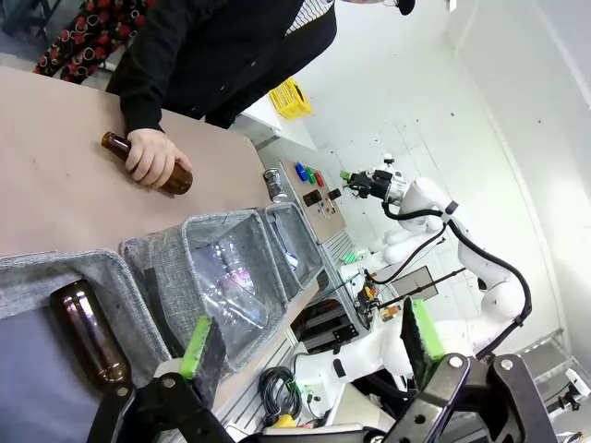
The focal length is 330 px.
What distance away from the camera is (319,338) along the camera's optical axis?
210.3 centimetres

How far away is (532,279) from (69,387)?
3951 millimetres

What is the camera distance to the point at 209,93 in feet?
2.71

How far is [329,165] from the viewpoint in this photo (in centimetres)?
362.7

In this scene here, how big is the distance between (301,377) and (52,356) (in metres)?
0.78

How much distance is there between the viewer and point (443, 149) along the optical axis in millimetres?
3172

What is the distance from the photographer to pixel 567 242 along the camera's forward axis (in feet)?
7.82

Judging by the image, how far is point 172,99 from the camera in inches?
31.27

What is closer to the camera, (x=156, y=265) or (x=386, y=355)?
(x=156, y=265)

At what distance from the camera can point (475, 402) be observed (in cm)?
8.7

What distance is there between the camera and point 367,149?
345.3cm

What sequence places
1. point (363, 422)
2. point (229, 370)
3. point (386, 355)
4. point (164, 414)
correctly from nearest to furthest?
point (164, 414) → point (229, 370) → point (386, 355) → point (363, 422)

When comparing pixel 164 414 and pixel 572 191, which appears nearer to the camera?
pixel 164 414

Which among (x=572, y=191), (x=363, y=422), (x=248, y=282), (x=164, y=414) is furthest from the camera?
(x=572, y=191)

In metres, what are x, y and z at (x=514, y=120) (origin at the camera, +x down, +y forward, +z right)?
(-0.966, 2.477, 1.987)

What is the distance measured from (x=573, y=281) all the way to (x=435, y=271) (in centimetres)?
154.0

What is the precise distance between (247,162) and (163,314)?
72.3cm

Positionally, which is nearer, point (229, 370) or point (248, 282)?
point (229, 370)

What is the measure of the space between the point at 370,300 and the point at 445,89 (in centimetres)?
234.0

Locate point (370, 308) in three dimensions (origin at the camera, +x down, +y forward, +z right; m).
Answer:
(0.582, 2.294, 0.533)

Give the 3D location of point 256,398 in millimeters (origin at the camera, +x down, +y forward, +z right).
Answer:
(438, 777, -101)

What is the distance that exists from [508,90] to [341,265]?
2.10 m

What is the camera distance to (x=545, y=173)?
2343 millimetres
